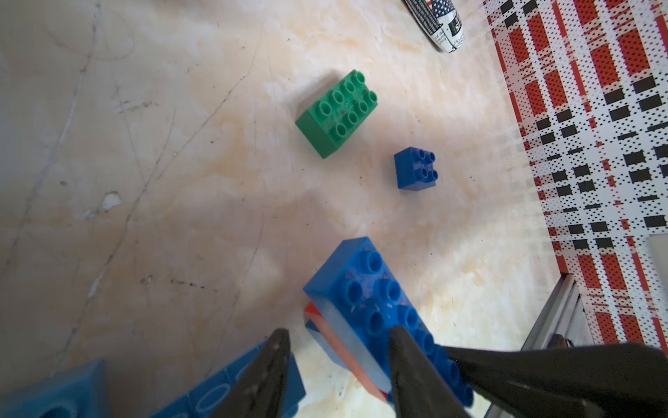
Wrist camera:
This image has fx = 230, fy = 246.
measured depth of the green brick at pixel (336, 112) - 16.3 cm
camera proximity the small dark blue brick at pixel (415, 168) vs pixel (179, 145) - Pixel (179, 145)
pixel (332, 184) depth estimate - 17.3 cm
